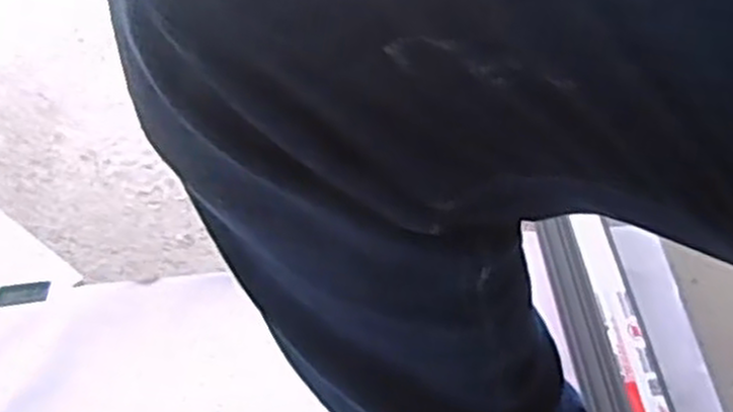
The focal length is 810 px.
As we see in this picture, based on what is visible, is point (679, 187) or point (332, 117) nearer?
point (332, 117)

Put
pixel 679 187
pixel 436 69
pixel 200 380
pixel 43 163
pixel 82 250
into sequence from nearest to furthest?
pixel 436 69 → pixel 679 187 → pixel 200 380 → pixel 82 250 → pixel 43 163

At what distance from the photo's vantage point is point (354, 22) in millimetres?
251

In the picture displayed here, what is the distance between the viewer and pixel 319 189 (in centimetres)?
28.7

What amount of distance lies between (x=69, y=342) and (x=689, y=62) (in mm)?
674

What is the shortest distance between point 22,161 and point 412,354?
2.494 feet

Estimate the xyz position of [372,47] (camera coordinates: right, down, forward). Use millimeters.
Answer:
(2, -51, 256)

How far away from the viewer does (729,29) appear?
11.20 inches

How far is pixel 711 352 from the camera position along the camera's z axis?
0.695 metres

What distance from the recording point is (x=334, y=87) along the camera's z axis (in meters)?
0.262

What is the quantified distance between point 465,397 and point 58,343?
512 mm

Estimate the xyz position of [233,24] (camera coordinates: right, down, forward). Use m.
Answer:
(-0.041, -0.057, 0.250)

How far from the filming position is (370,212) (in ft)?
0.959

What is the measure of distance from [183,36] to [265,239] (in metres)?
0.096

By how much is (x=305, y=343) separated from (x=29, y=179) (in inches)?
26.64

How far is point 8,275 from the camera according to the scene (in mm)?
864

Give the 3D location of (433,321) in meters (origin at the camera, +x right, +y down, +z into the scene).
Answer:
(0.029, 0.049, 0.353)

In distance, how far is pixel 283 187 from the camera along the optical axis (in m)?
0.288

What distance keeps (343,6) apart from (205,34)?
4.4 cm

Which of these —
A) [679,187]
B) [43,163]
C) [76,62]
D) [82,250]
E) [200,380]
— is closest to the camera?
[679,187]

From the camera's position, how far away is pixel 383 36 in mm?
254

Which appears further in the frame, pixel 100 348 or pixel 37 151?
pixel 37 151

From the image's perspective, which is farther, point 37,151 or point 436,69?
point 37,151
